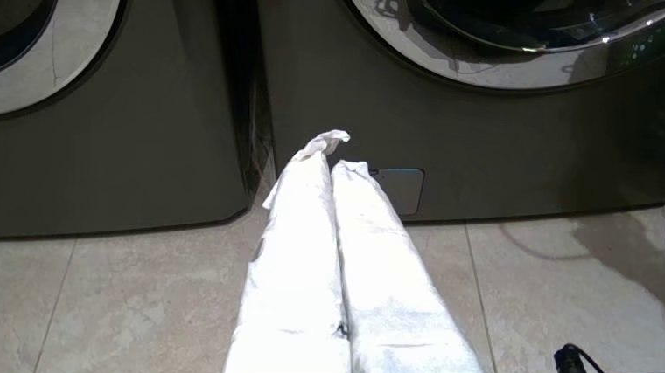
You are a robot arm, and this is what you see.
(1) Compute the depth of the spot at pixel [157, 299] in camera coordinates.
Solution: 900 millimeters
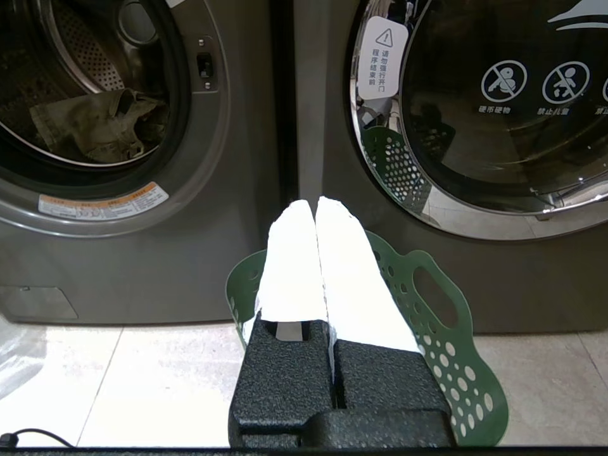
(2) Compute the depth of the spot at pixel [32, 426] in camera coordinates.
Solution: 770 millimeters
